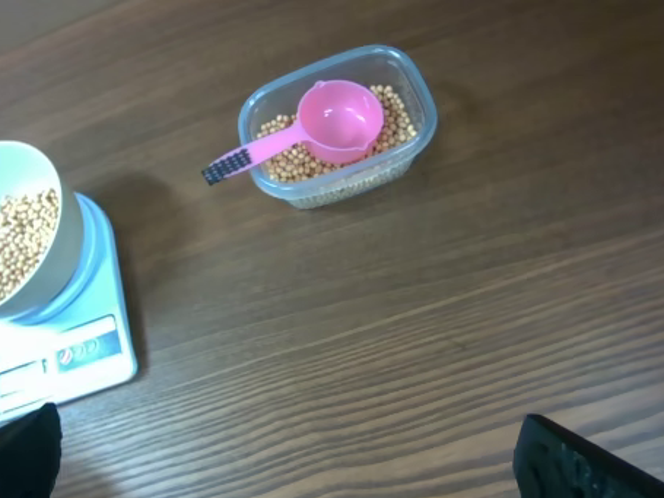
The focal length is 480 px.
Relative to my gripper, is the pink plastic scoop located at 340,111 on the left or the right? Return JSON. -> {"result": "right"}
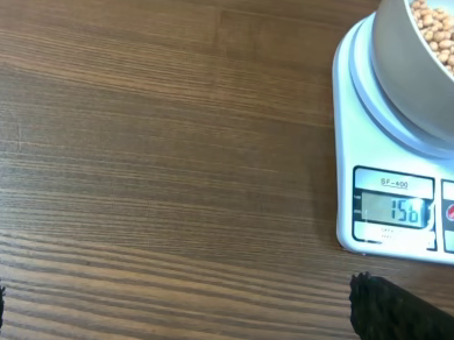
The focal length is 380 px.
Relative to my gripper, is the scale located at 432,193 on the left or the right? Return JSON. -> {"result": "right"}
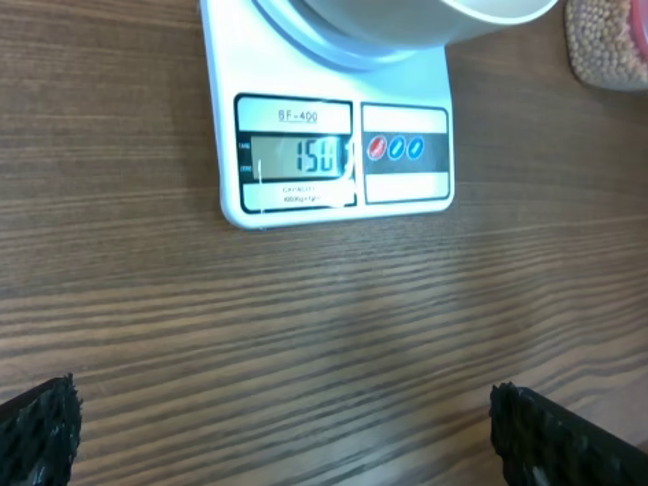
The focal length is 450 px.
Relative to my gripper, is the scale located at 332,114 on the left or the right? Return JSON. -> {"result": "right"}
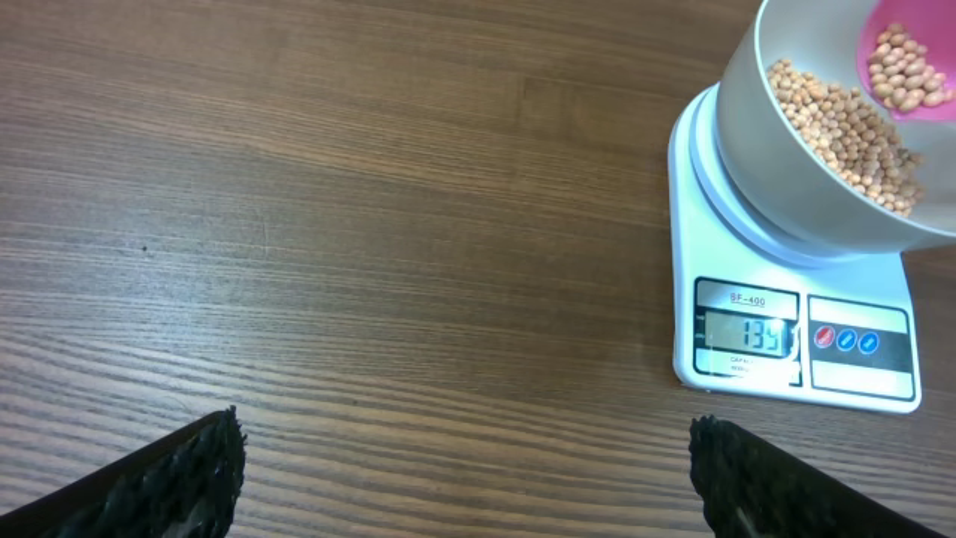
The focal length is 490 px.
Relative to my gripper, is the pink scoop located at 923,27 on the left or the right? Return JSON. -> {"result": "right"}
